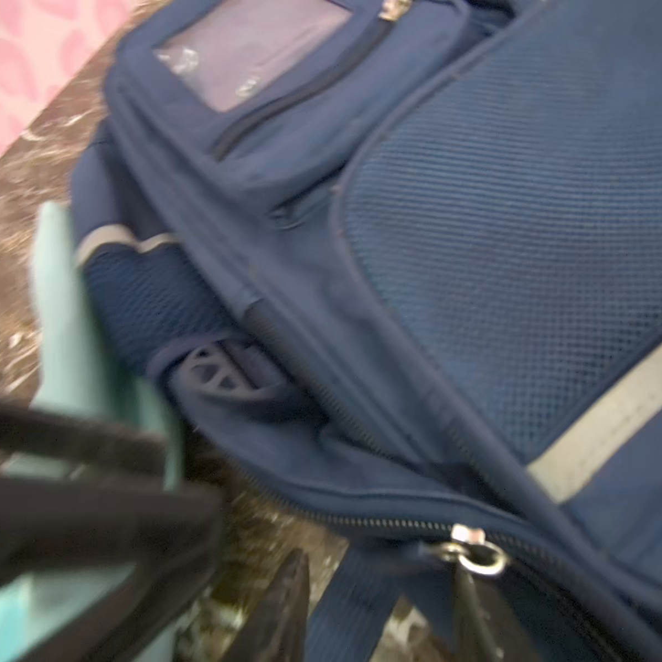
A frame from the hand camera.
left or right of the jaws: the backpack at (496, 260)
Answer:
right
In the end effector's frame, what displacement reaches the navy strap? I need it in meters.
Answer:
0.008 left, 0.055 down, 0.017 forward
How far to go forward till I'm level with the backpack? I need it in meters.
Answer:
0.035
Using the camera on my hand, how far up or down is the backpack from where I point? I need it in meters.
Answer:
0.059 up
